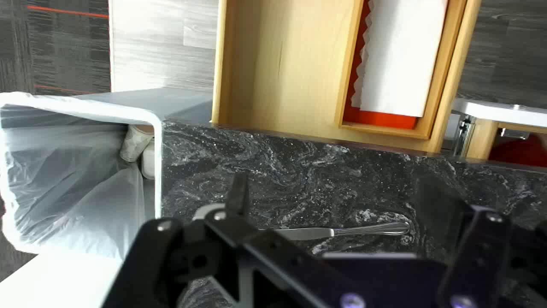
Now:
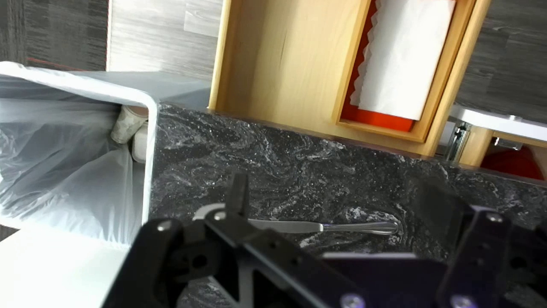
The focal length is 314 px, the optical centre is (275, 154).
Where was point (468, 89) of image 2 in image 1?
[472, 79]
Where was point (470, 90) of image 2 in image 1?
[474, 80]
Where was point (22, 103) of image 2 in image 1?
[33, 130]
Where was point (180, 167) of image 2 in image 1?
[188, 182]
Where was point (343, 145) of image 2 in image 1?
[347, 149]
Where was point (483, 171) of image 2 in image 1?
[490, 163]
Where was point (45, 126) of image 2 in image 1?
[55, 151]
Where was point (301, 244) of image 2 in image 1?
[314, 251]
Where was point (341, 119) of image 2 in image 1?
[343, 122]
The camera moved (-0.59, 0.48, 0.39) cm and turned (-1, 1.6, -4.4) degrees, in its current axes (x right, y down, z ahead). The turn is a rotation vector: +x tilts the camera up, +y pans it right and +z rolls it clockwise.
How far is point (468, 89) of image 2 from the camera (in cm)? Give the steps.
Match in image 1: (472, 79)
Lens distortion: small
Without the rotation = (472, 79) rotated by (1, -1.6, 4.4) degrees = (466, 89)
Disparity in x = 466 - 468 = -2 px, too small to triangulate
Depth: about 123.5 cm
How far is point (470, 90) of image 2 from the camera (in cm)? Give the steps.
Match in image 1: (474, 80)
Lens distortion: small
Without the rotation = (474, 80) rotated by (1, -1.6, 4.4) degrees = (468, 91)
Disparity in x = 468 - 470 = -2 px, too small to triangulate
Depth: about 123.4 cm
